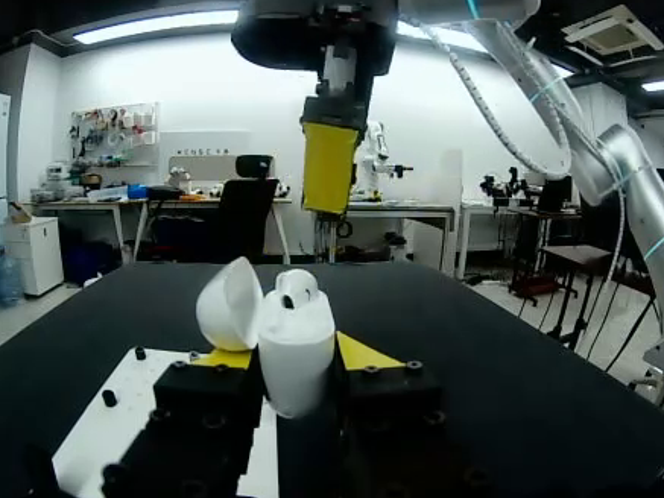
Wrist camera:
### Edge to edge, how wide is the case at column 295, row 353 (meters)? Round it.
approx. 0.03 m

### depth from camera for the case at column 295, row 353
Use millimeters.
approx. 100 mm

